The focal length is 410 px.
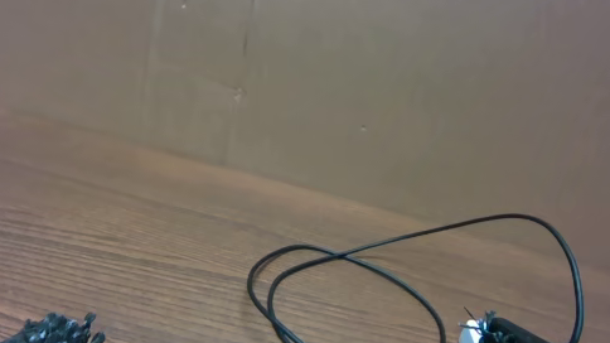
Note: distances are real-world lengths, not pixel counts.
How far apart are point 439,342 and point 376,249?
0.498 ft

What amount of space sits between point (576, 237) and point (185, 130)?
0.615 meters

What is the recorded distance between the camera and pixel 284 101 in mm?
609

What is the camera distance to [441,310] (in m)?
0.433

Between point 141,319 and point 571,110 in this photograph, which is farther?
point 571,110

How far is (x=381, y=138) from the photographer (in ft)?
2.000

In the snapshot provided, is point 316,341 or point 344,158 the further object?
point 344,158

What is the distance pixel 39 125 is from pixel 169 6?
0.283 metres

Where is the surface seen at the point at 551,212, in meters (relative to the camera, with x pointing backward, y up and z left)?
(-0.616, -0.061, -0.362)

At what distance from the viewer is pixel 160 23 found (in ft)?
1.949

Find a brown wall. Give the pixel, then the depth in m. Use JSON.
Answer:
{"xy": [390, 77], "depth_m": 0.583}

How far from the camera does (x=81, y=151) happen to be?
22.80 inches

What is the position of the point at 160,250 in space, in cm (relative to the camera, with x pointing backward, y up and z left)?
(-41.2, -8.1, 14.9)

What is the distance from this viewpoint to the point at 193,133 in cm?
63.9

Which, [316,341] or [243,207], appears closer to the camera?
[316,341]

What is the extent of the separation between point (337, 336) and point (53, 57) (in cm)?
59.7

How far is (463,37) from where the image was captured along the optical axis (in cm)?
55.7

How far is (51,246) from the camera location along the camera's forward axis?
378mm
